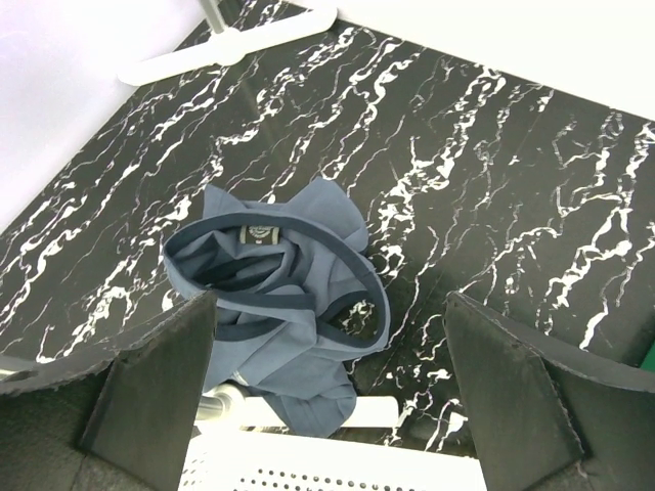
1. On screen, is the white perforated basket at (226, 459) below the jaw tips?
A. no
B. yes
B.
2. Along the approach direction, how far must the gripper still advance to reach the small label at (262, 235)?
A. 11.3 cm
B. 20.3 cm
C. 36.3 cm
B.
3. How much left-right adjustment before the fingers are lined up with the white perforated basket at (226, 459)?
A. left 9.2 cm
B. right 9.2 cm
A.
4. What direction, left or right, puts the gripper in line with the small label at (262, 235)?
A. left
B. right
A.
